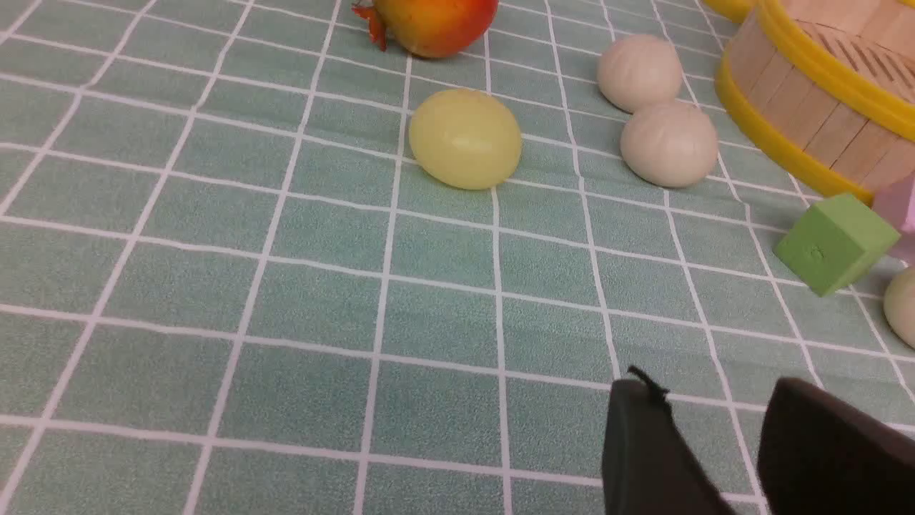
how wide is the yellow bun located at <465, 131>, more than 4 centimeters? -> Yes.
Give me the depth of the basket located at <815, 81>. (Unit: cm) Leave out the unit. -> 37.2
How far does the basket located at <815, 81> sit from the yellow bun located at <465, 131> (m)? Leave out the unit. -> 0.223
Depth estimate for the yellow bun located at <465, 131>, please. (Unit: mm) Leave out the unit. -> 288
